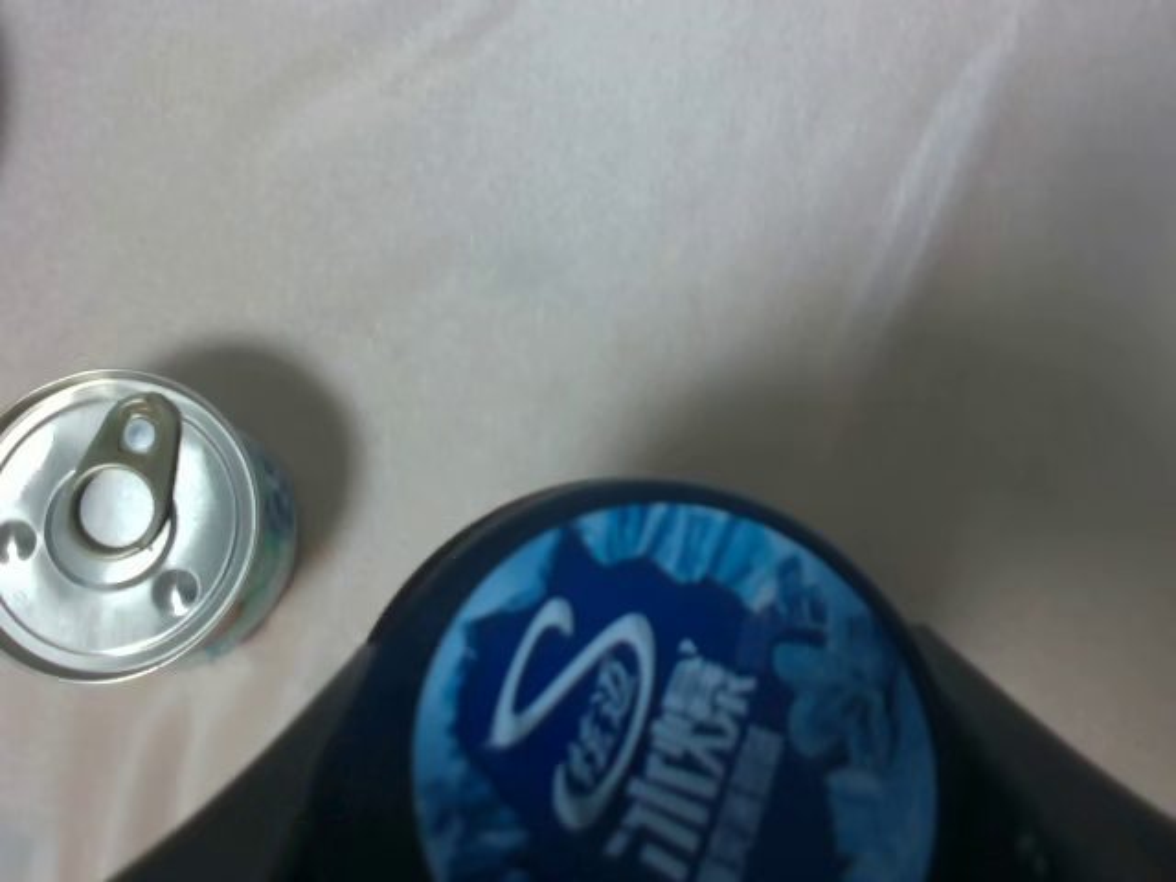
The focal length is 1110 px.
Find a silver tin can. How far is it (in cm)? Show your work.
Pixel: (149, 528)
Edge pixels: (147, 375), (147, 671)
Apparent span = 671 - 375 = 296 px
Real span ≈ 6.4 cm
Distance = focal length * real span / apparent span = 1110 * 6.4 / 296 = 24.0 cm
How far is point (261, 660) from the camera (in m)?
0.269
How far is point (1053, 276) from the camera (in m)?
0.277
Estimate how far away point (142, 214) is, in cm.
29.1
